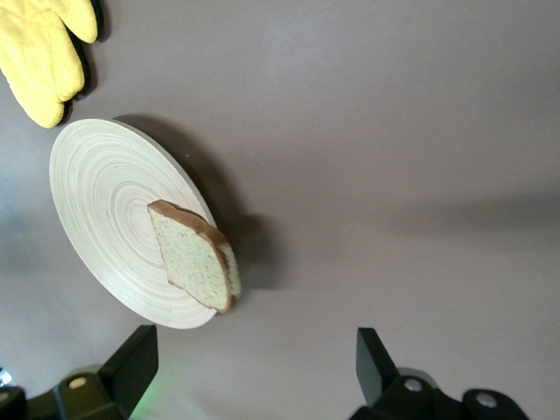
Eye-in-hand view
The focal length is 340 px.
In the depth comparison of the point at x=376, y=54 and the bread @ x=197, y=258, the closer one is the point at x=376, y=54.
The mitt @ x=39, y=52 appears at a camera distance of 40 centimeters.
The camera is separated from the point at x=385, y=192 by 30 centimeters.
